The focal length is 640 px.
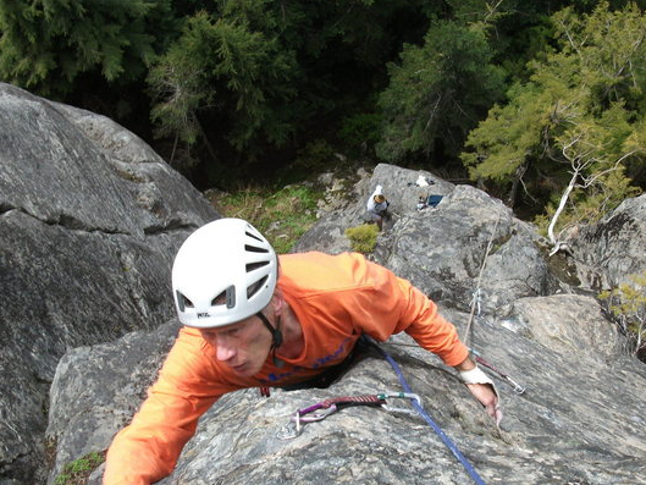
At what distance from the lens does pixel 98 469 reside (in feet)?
22.2

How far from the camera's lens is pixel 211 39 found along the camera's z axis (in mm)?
20995

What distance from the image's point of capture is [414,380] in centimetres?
318

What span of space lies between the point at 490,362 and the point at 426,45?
1796cm

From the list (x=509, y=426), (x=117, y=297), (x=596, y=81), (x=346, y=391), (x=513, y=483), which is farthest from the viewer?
(x=596, y=81)

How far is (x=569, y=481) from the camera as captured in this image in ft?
8.03

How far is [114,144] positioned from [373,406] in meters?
13.0

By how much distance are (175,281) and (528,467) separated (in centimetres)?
164

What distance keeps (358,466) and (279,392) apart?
74cm

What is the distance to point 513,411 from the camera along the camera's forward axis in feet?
12.6

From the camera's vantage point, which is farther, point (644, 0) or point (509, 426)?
point (644, 0)

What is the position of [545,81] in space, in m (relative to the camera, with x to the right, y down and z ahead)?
(6.87, -4.98, 19.33)

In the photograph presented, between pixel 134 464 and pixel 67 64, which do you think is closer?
pixel 134 464

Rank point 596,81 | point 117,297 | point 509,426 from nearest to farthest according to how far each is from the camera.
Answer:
point 509,426 → point 117,297 → point 596,81

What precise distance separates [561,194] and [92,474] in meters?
15.4

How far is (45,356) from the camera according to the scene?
871cm

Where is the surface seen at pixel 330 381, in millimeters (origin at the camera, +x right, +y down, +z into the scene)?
(40, 707, 3207)

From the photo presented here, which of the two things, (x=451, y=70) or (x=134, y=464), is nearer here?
(x=134, y=464)

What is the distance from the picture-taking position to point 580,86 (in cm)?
1890

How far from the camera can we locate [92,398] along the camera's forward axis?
24.7 feet

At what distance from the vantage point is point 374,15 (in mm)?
23371

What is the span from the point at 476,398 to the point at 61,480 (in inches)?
221

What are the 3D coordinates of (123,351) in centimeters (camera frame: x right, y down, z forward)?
(-247, 137, 819)
